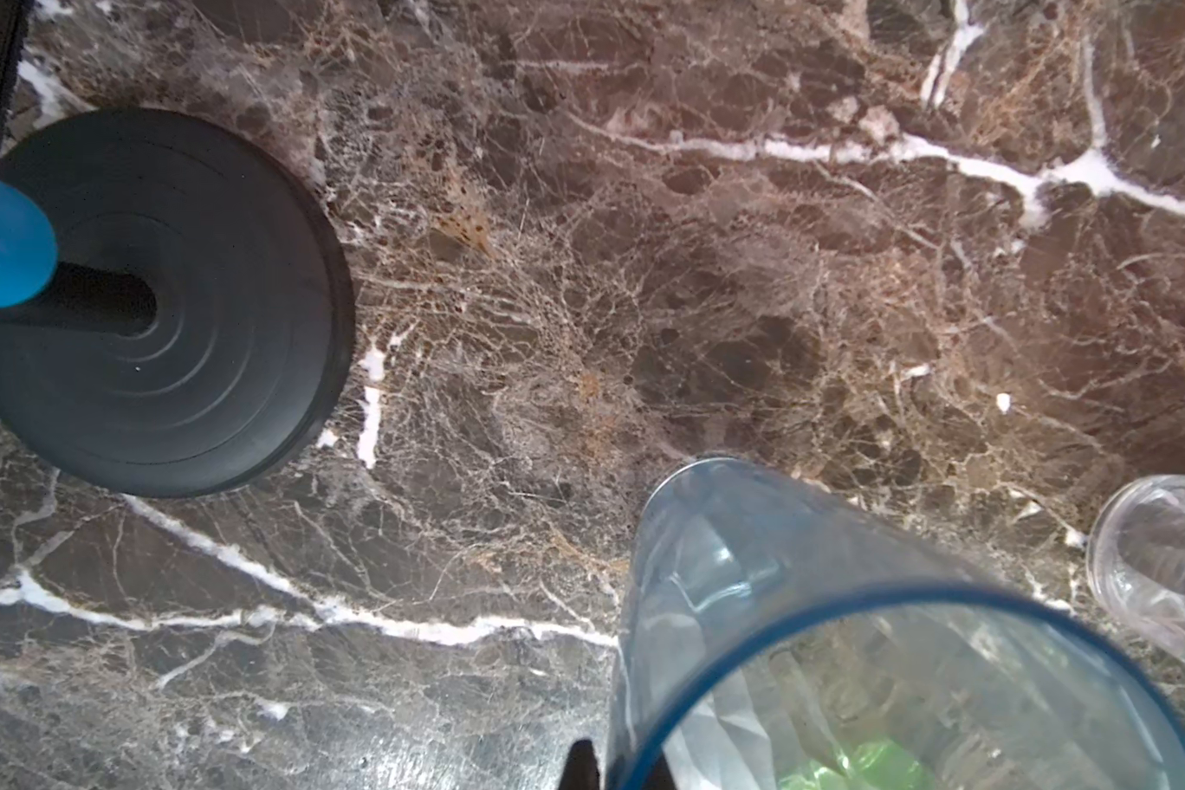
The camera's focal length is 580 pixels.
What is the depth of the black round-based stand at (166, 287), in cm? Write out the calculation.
Actual size ≈ 11.0 cm
Edges: (116, 489), (208, 124)
Apparent size = √((208 - 116)² + (489 - 124)²) = 376 px
Depth = focal length × actual size / apparent size = 580 × 11.0 / 376 = 17.0 cm
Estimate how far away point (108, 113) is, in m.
0.173
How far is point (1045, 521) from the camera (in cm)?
22.8
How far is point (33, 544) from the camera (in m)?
0.196
